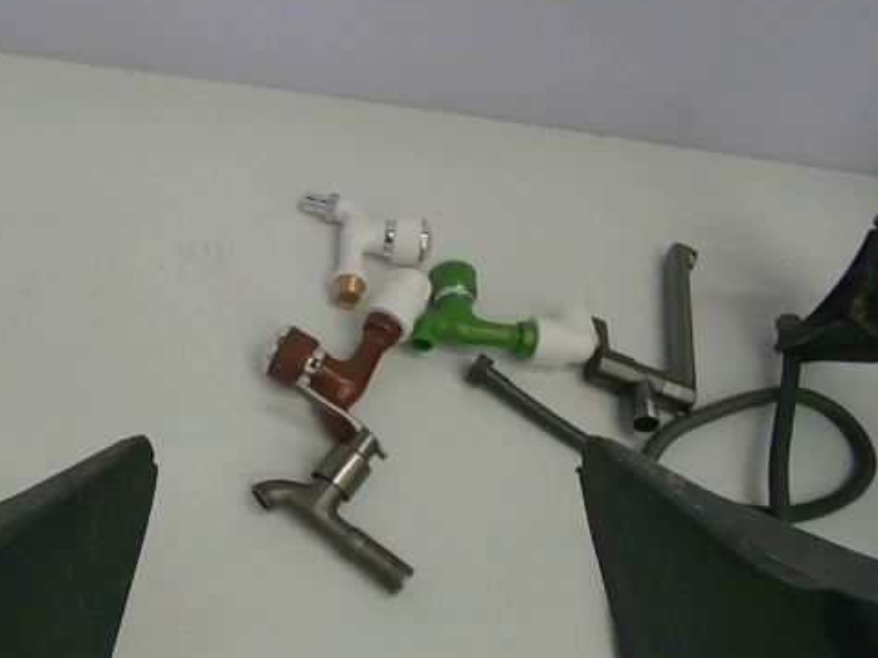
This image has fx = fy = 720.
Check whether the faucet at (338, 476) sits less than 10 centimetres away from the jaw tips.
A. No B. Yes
A
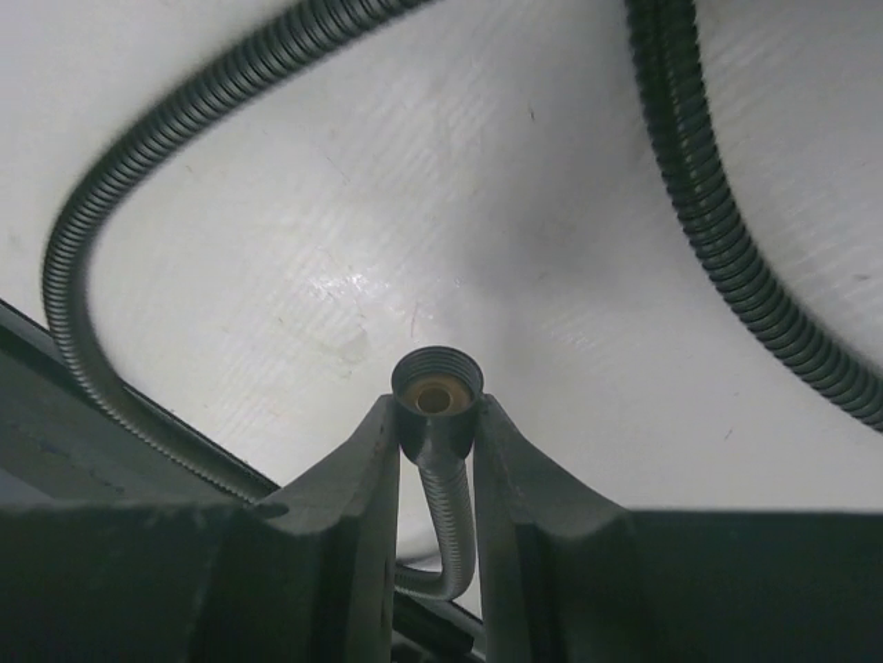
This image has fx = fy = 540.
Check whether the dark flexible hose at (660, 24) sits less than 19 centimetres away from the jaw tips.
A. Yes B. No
A
